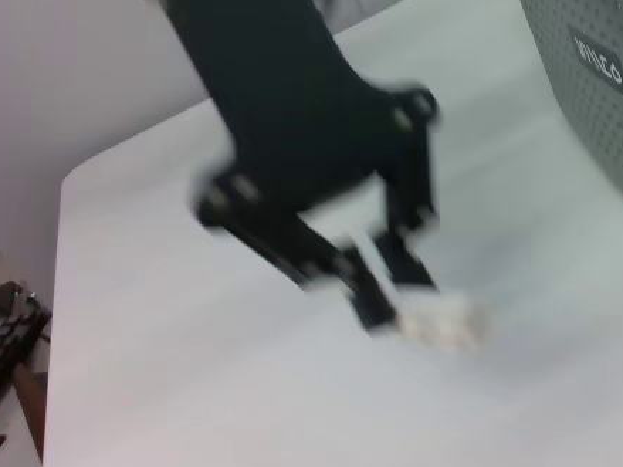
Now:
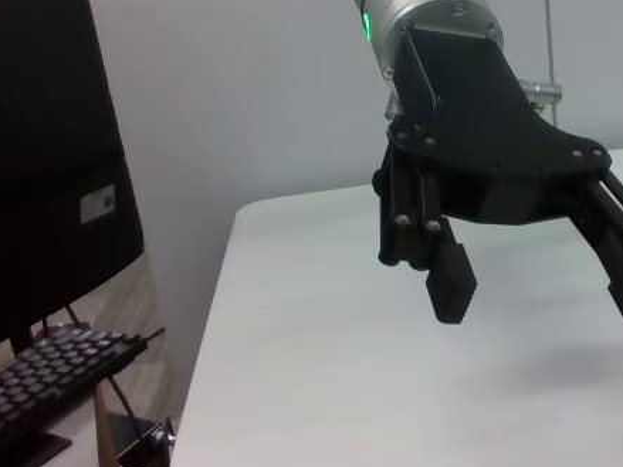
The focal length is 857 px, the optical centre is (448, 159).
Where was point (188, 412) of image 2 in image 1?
[47, 430]
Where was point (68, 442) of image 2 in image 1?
[2, 437]
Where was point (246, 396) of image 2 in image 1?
[97, 396]
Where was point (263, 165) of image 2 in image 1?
[72, 127]
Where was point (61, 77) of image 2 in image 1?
out of view
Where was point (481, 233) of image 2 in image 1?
hidden
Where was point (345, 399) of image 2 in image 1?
[188, 370]
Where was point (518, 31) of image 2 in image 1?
out of view
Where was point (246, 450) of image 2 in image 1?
[105, 454]
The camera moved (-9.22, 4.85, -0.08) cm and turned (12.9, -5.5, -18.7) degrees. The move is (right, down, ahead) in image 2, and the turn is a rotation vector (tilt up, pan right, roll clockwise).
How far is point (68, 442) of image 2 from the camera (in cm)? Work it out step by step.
Same point in image 1: (2, 437)
Lens distortion: small
Corrected for the turn = (2, 437) rotated by (-12.9, 5.5, 18.7) degrees = (-28, 489)
Shift in x = -28 - 68 = -96 px
Pixels from centre = -28 - 448 = -476 px
Depth = (focal length × move right - pixels from centre × move ahead) / shift = (857 × (-9.22) - (-476) × (-0.08)) / (-96) = (-7901.54 - 38.08) / (-96) = -7939.62 / (-96) = 82.7 cm
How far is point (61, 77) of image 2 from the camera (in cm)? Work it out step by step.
Same point in image 1: out of view, so can't triangulate
Estimated depth ≈ 91.3 cm
